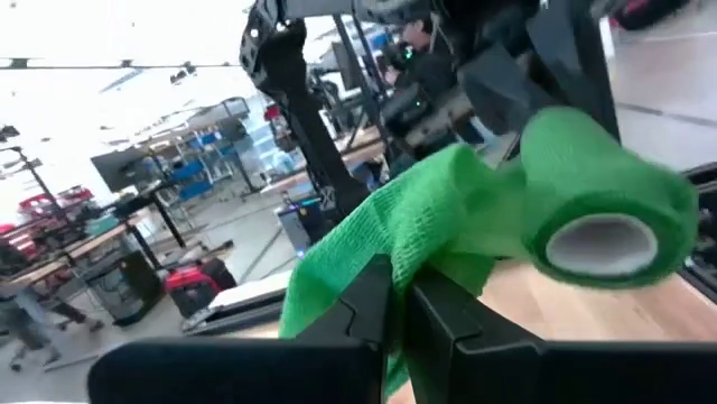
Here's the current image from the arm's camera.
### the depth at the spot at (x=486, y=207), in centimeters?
10.6

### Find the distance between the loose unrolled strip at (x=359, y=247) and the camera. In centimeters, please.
11.2

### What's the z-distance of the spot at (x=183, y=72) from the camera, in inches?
186.5

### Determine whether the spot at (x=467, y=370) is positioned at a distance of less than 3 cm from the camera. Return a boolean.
false

